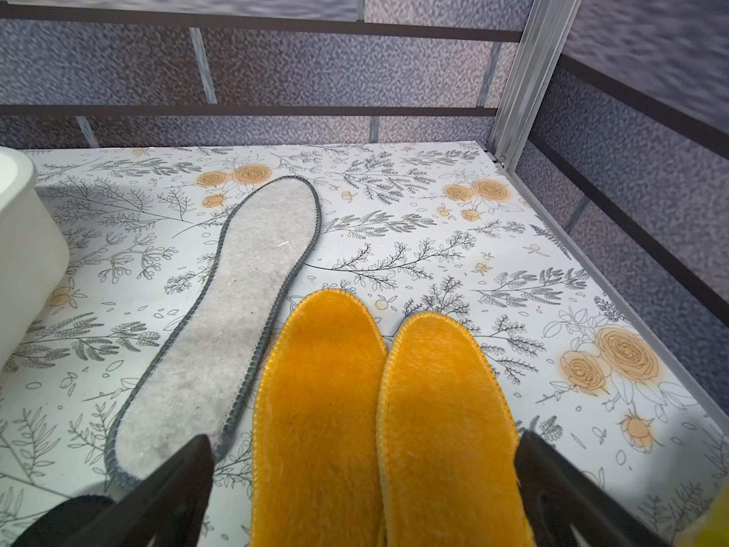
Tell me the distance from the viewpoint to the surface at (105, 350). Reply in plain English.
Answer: That's 0.180 meters.
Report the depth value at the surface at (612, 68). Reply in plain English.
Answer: Looks like 0.307 meters.
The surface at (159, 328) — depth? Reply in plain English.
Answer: Somewhere near 0.193 meters.
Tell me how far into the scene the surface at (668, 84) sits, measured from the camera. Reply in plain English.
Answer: 0.261 meters.
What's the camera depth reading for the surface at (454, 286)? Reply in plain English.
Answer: Roughly 0.236 meters.
